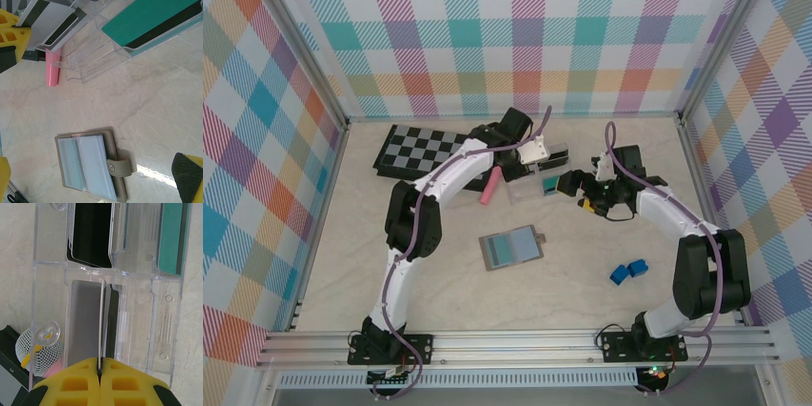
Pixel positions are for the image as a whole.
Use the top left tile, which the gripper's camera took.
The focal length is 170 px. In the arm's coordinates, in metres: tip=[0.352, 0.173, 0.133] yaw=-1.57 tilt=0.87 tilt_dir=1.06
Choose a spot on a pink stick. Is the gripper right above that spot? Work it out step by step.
Pink stick: at (52, 68)
Going straight down, the gripper lands at: (173, 127)
Error right in the image: about -0.209 m
Error up in the image: about 0.082 m
Image right, in the arm's axes = (cos(yaw), sin(yaw)) = (cos(-1.57), sin(-1.57)) = (0.001, -1.000)
Image up, in the arm's axes = (-sin(yaw), cos(yaw)) = (1.000, 0.001)
Move = error right * image right + error up * image up = -0.209 * (0.001, -1.000) + 0.082 * (1.000, 0.001) = (0.082, 0.209) m
New position = tip + move = (0.352, 0.173) + (0.082, 0.209) = (0.434, 0.382) m
Length of the move = sqrt(0.082^2 + 0.209^2) = 0.225 m
Lined up (within 0.02 m)? 0.225 >= 0.02, so no
